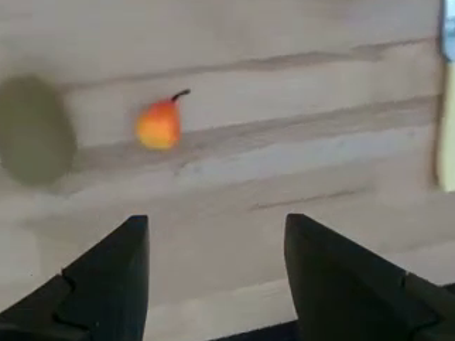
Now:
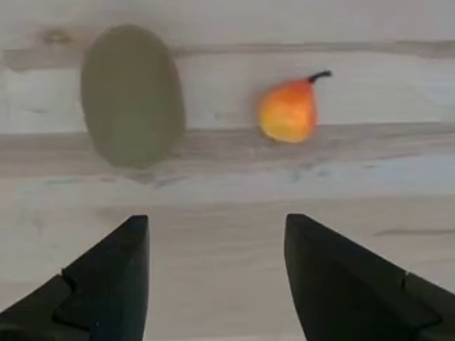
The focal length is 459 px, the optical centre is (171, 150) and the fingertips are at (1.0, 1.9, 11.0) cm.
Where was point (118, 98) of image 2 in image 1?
[19, 133]
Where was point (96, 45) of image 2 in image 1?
out of view
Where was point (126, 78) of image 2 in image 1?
[23, 117]
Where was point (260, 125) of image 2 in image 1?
[138, 138]
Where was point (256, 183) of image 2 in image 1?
[145, 183]
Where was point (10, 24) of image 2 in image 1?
out of view
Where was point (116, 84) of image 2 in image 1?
[16, 122]
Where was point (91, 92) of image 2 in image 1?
out of view
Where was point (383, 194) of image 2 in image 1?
[246, 179]
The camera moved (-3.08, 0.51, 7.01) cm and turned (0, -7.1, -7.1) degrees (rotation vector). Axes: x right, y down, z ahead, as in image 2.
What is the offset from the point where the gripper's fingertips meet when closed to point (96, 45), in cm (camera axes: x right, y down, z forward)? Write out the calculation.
Match in image 1: out of view, so can't triangulate
Depth ≈ 22.4 cm
Right of the camera = (x - centre x) × depth / focal length = (96 - 171) × 22.4 / 459 = -3.7 cm
Down from the camera = (y - centre y) × depth / focal length = (45 - 150) × 22.4 / 459 = -5.1 cm
Offset = (right, down, depth) - fingertips = (-3.7, -5.1, 22.4) - (1.0, 1.9, 11.0) = (-4.7, -7.0, 11.4) cm
If I closed now, would that point be between the fingertips? no
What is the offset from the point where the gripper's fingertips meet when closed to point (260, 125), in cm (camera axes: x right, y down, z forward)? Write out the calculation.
Match in image 1: (138, 138)
Lens distortion: small
Corrected for the turn = (138, 138) rotated by (0, 7.1, 7.1) degrees = (197, 138)
Parallax in x = 197 - 260 = -63 px
Pixels from centre = 197 - 171 = 26 px
Depth = (focal length × move right - pixels from centre × move ahead) / parallax = (459 × (-3.08) - 26 × 7.01) / (-63) = (-1413.72 - 182.26) / (-63) = -1595.98 / (-63) = 25.3 cm
Right of the camera = (x - centre x) × depth / focal length = (260 - 171) × 25.3 / 459 = 4.9 cm
Down from the camera = (y - centre y) × depth / focal length = (125 - 150) × 25.3 / 459 = -1.4 cm
Offset = (right, down, depth) - fingertips = (4.9, -1.4, 25.3) - (1.0, 1.9, 11.0) = (3.9, -3.3, 14.3) cm
If I closed now, would that point be between the fingertips? no
